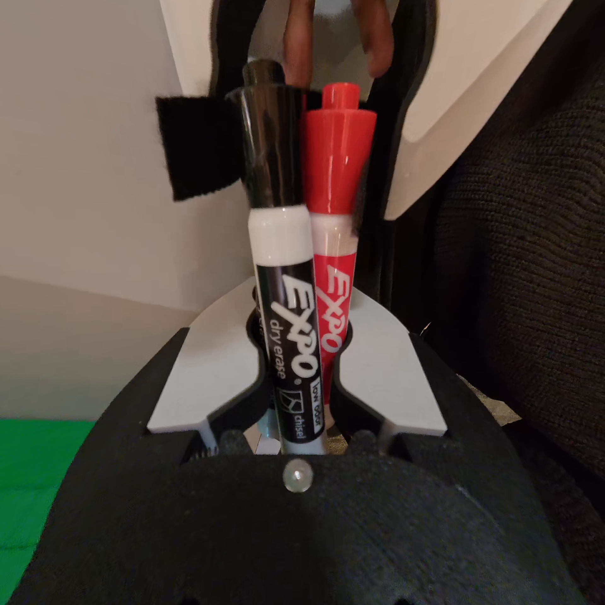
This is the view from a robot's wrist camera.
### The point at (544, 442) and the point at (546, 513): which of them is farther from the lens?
The farther one is the point at (544, 442).

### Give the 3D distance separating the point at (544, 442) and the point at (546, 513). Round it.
Close to 2 inches.

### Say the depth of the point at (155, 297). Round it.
About 6 inches.

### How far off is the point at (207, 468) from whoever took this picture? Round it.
Looks like 2 inches.

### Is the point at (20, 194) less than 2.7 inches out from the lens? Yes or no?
no

